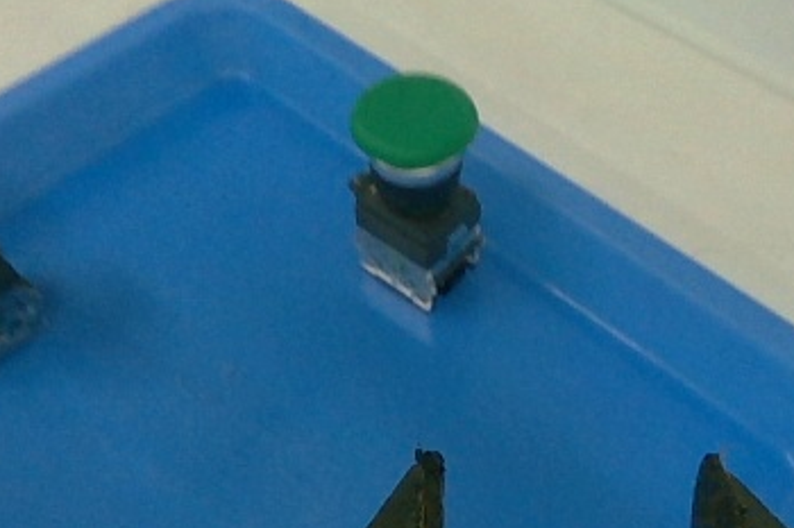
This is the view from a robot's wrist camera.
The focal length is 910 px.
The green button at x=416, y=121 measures 1.4 inches across.
